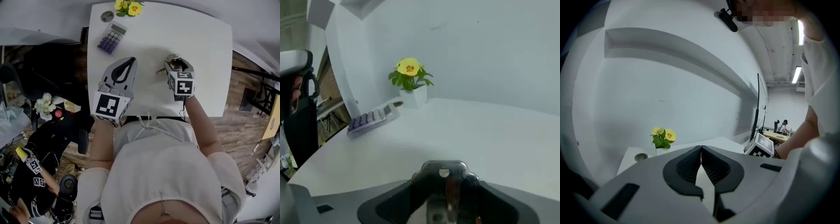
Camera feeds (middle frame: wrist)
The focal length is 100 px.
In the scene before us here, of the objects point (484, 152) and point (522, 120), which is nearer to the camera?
point (484, 152)

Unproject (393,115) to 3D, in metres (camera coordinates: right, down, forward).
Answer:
(-0.076, 0.010, 0.308)

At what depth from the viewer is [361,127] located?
0.272 meters

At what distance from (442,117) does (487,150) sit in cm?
14.8

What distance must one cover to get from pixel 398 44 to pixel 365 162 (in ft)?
1.988

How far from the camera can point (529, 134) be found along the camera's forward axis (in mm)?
137

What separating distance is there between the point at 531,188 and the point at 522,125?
0.167 m

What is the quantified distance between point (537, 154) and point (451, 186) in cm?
17.6

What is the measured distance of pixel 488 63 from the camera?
1.088 feet

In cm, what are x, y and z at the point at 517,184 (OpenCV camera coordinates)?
(12.3, 9.4, 7.4)

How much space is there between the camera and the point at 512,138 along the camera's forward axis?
0.478 feet

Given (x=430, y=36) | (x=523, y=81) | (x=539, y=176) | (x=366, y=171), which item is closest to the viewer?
(x=539, y=176)

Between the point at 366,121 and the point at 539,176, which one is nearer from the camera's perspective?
the point at 539,176

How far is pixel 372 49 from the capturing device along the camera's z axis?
71.6 cm

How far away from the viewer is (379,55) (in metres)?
0.699

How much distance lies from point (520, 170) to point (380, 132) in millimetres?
311

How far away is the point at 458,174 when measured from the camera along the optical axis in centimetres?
7.8

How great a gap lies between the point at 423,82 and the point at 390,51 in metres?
0.444

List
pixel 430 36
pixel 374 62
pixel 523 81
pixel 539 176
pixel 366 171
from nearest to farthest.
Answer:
pixel 539 176
pixel 366 171
pixel 523 81
pixel 430 36
pixel 374 62

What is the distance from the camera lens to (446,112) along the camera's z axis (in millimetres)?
287

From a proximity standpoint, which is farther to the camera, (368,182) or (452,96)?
(452,96)

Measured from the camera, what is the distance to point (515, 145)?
12.8cm

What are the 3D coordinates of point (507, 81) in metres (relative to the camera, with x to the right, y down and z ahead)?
(0.326, -0.138, 0.306)
